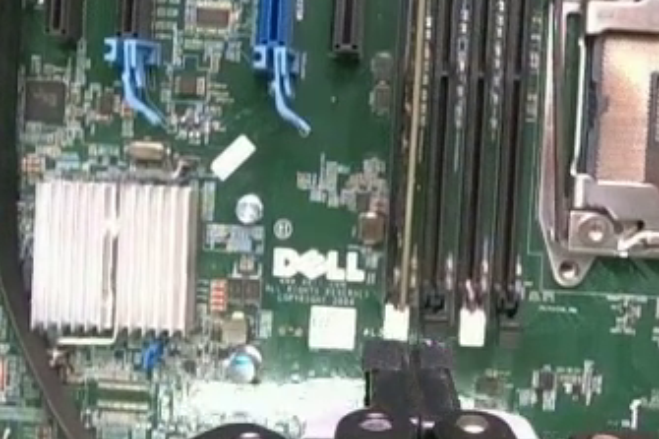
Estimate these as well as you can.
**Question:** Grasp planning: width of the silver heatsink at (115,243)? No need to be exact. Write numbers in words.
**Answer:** forty-four millimetres

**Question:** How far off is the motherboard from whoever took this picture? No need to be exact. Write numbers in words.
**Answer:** two hundred twenty-one millimetres

